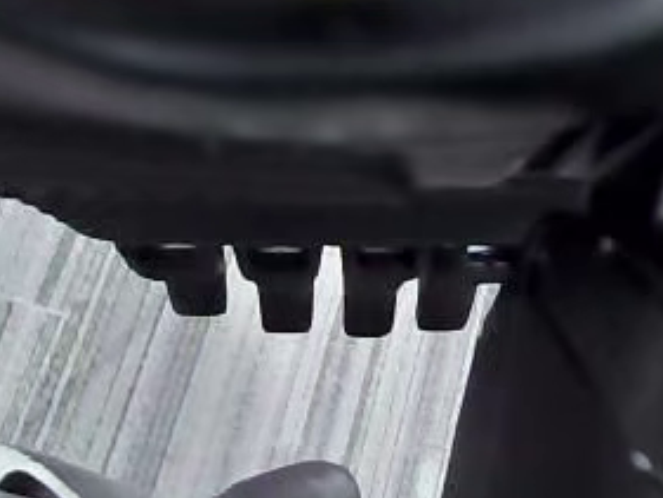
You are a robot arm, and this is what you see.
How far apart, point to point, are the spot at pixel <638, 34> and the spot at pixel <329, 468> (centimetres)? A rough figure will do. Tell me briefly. Straight line: 54 cm.
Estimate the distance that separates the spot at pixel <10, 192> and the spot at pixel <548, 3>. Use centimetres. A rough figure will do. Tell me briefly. My estimate is 5 cm.
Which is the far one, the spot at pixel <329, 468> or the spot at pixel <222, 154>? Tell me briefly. The spot at pixel <329, 468> is more distant.
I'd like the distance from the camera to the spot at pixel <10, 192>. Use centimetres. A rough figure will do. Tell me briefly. 7 cm from the camera.
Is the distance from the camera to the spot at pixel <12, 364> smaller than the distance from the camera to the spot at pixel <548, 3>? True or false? false
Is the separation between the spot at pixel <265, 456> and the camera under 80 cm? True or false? true
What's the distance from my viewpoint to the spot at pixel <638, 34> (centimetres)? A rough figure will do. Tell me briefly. Somewhere near 5 cm.
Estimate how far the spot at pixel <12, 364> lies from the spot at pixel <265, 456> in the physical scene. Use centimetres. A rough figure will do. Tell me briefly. Straight line: 21 cm.
